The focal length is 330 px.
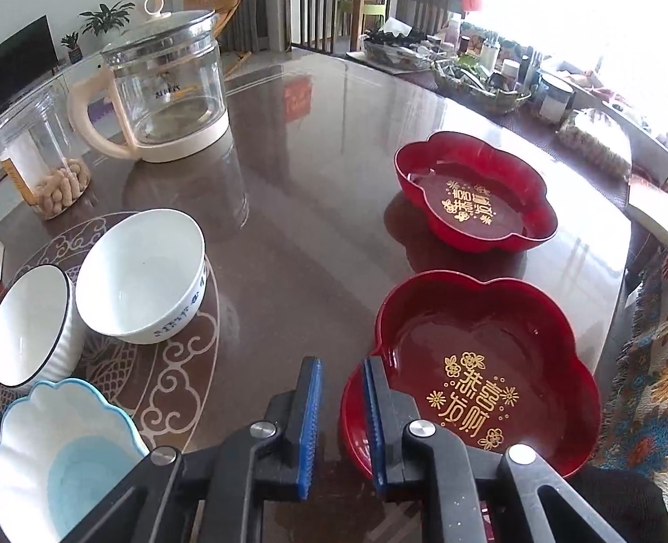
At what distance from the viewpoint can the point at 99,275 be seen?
0.215m

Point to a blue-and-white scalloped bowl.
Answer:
[66,471]

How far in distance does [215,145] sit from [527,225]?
396 millimetres

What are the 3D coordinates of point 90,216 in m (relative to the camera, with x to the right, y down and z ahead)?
(-0.303, -0.071, 0.320)

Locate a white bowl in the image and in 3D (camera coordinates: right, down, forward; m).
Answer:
(140, 285), at (-0.165, 0.011, 0.243)

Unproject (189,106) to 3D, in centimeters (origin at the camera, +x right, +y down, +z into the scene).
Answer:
(-18.4, -21.1, 34.8)

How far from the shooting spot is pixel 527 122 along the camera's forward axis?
616 mm

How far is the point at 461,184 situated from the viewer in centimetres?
34.2

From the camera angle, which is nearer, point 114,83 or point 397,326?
point 397,326

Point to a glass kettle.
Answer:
[166,89]

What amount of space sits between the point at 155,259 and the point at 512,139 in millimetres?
515

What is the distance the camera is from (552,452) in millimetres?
165

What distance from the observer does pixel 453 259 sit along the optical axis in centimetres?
28.8

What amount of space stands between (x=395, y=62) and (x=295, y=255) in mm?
730

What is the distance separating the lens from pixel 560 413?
0.589ft

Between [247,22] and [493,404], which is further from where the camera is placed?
[247,22]

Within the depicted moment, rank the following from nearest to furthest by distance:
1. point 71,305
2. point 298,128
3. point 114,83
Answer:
point 71,305, point 114,83, point 298,128

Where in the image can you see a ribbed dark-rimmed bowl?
[28,327]

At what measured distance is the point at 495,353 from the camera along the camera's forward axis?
0.216m

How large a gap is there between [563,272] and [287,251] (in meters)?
0.283

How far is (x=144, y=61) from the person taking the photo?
26.6cm
